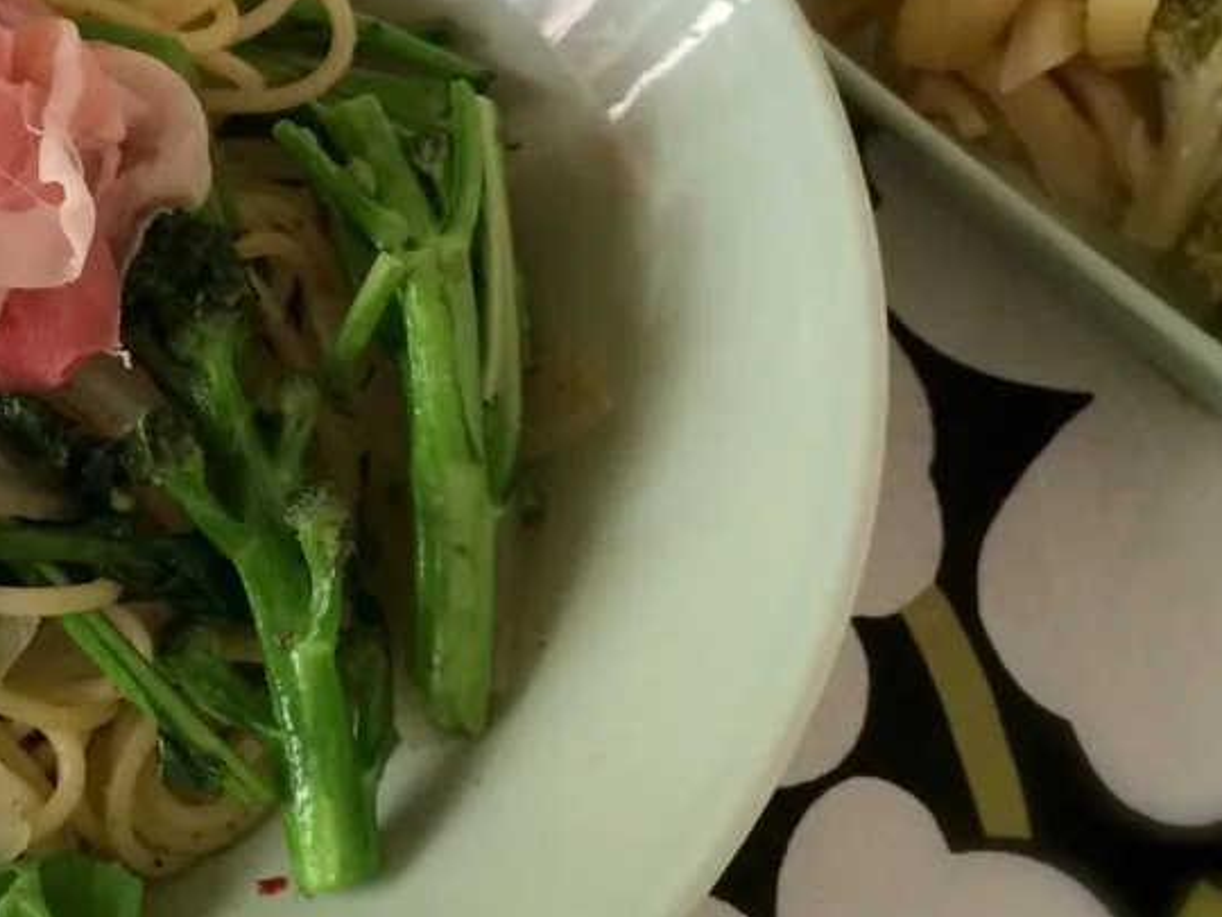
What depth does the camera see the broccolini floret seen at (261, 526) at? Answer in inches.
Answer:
The depth is 14.4 in.
